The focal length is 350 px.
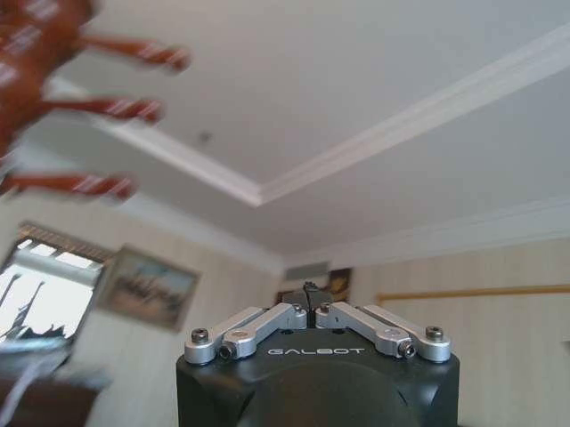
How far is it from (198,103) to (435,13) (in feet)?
4.448

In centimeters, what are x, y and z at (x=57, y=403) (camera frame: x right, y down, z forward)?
(-155.1, 125.5, 235.9)

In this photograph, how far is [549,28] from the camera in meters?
1.336

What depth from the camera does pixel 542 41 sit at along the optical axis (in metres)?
1.369

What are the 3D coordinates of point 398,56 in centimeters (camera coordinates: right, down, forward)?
(50.2, -72.7, 156.3)

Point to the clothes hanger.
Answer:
(36, 53)

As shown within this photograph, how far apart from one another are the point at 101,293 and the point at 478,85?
3181 millimetres

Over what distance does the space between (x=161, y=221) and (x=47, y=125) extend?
137.8 centimetres

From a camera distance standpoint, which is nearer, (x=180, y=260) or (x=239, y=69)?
(x=239, y=69)

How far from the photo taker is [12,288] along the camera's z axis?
8.847 feet

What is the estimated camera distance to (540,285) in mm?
1961

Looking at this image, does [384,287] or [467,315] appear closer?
[467,315]

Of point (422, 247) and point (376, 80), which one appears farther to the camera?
point (422, 247)

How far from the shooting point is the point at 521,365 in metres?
1.878

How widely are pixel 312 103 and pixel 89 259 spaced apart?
7.858 feet

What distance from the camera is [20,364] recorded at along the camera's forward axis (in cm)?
231.5

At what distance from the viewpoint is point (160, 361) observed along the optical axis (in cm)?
325.3

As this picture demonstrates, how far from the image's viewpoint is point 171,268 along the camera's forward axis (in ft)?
11.510
